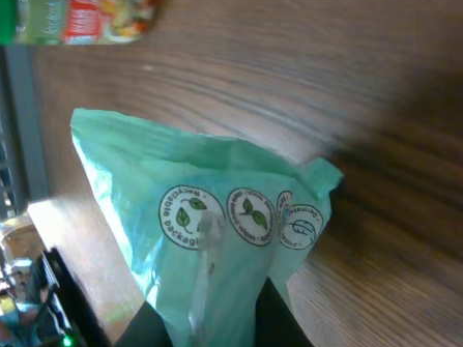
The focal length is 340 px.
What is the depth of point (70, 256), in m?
0.48
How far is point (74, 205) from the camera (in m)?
0.39
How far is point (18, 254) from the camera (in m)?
2.26
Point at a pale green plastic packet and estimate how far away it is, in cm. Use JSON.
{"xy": [215, 209], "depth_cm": 7.5}
